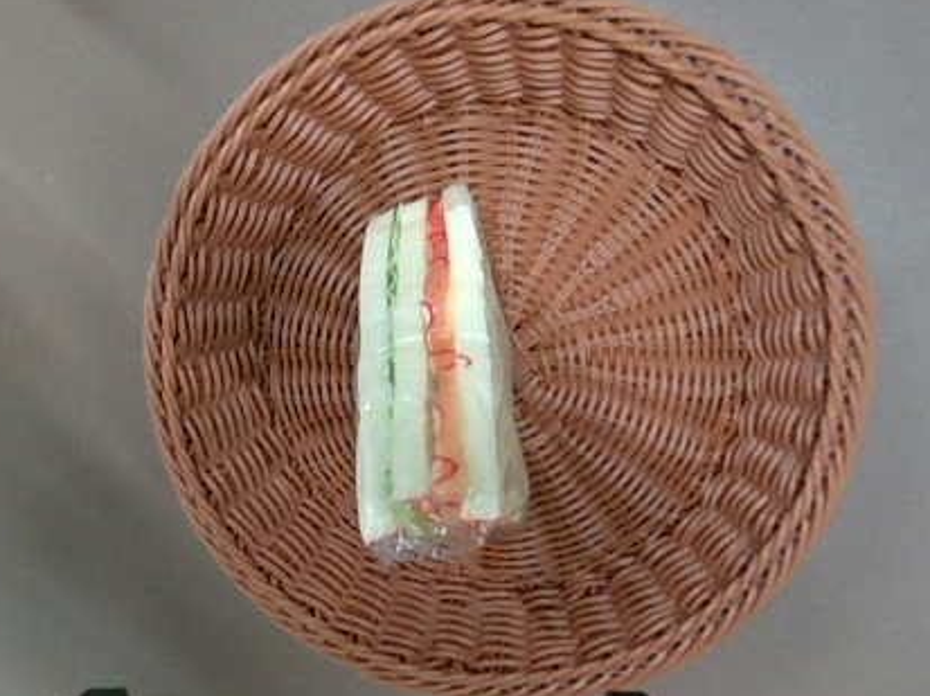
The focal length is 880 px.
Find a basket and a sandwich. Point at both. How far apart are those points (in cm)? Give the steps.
Basket: at (705, 332), depth: about 37.5 cm
Sandwich: at (440, 379), depth: about 31.8 cm
Difference in the image plane: about 11.7 cm
Depth difference = 37.5 - 31.8 = 5.7 cm
Total distance = sqrt(difference in the image plane^2 + depth difference^2) = sqrt(11.7^2 + 5.7^2) = 13.0 cm
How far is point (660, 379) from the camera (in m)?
0.380
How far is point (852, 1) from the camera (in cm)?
34.9
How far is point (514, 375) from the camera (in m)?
0.389
